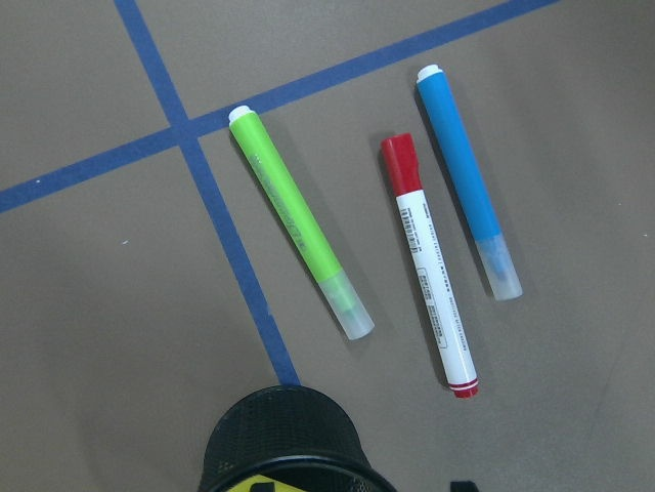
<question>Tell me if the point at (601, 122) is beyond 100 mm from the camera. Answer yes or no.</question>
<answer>yes</answer>
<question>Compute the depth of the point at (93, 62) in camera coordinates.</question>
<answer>241 mm</answer>
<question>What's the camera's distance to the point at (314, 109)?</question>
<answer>257 mm</answer>
